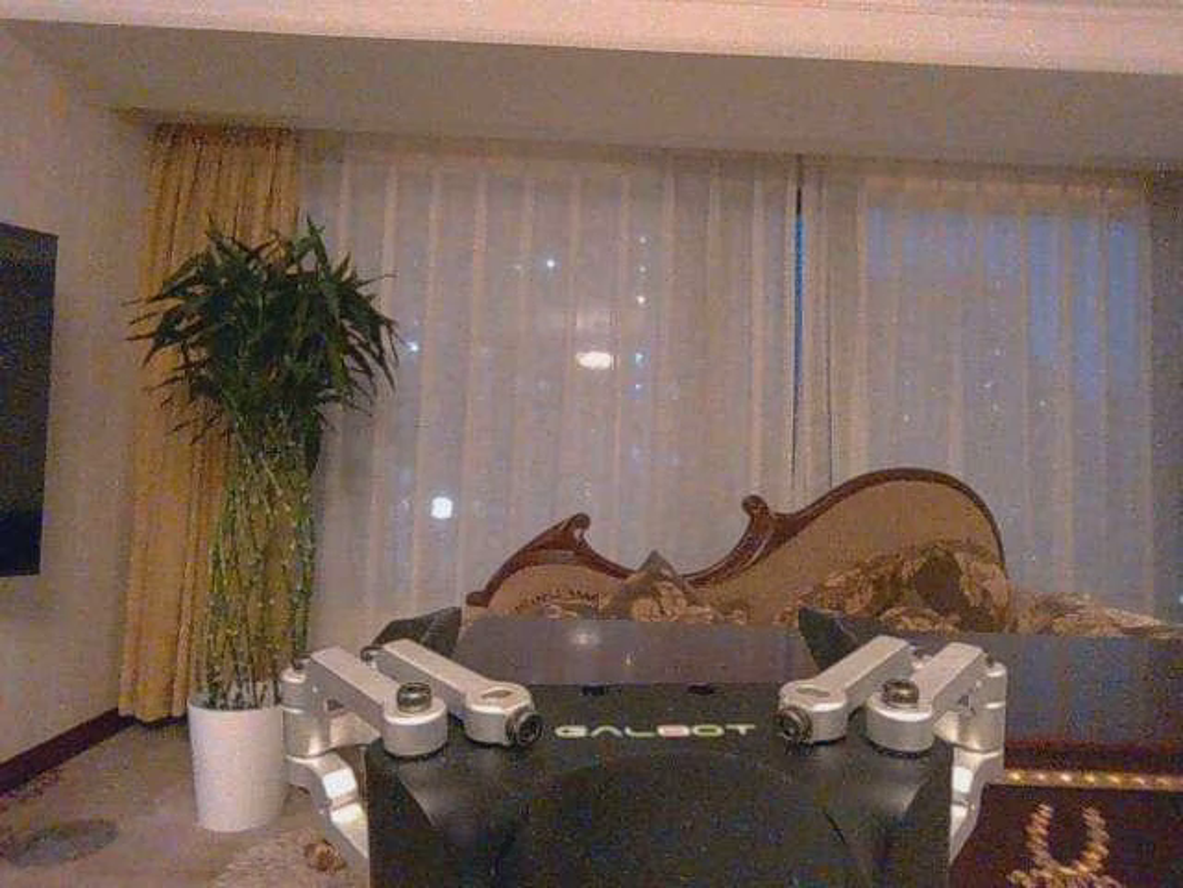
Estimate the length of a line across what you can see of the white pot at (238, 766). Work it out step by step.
True span ~ 34.8 cm
Edges: (234, 711), (244, 829)
Apparent span = sqrt((244 - 234)**2 + (829 - 711)**2) = 118 px
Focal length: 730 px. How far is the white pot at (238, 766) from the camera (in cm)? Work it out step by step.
Distance from the camera = focal length * true span / apparent span = 730 * 34.8 / 118 = 215.3 cm
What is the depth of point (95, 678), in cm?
261.7
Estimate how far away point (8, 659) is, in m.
2.23
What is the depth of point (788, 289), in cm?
300.9
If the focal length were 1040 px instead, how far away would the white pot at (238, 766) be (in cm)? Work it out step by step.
Distance from the camera = focal length * true span / apparent span = 1040 * 34.8 / 118 = 306.7 cm
